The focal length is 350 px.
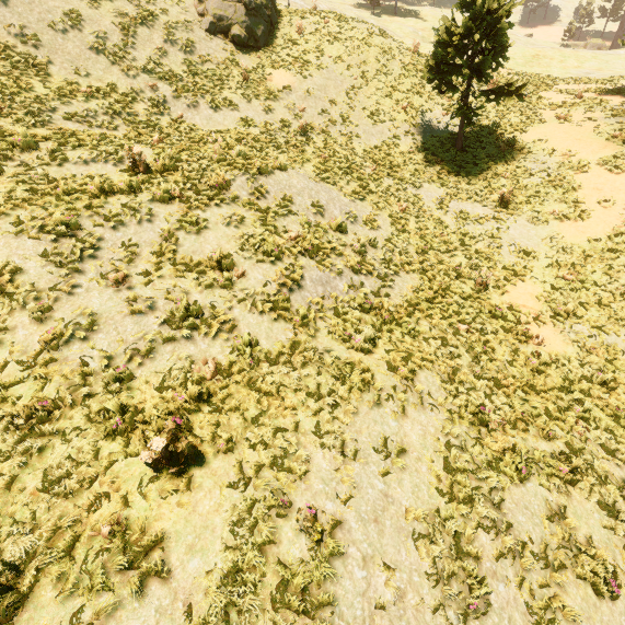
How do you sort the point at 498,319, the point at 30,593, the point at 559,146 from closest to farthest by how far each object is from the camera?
the point at 30,593 < the point at 498,319 < the point at 559,146

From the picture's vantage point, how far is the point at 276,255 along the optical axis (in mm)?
9408

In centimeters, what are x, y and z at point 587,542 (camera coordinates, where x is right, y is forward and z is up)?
(495, 643, -413)

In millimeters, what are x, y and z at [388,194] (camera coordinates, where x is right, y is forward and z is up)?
(3409, 15715, 5363)

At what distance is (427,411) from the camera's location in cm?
746

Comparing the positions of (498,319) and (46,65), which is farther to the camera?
(46,65)

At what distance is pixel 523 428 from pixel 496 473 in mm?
1825

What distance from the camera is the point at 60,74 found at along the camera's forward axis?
45.4ft

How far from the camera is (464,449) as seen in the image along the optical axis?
276 inches

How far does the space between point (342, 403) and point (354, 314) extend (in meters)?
3.02

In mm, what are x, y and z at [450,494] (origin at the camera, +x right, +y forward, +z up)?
(2373, 6115, -3120)

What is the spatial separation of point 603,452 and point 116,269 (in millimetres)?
12023

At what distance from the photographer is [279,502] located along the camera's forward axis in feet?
17.1

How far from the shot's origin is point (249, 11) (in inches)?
728

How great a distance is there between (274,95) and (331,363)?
16199 millimetres

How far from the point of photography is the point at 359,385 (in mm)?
7185

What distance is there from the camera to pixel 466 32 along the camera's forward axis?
15.0 metres

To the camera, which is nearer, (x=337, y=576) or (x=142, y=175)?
(x=337, y=576)

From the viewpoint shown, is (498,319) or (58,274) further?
(498,319)

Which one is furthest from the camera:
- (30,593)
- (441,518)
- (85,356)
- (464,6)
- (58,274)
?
(464,6)

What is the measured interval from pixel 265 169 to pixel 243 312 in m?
6.07

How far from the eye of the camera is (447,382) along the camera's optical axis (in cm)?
835

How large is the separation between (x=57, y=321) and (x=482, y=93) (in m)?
20.4
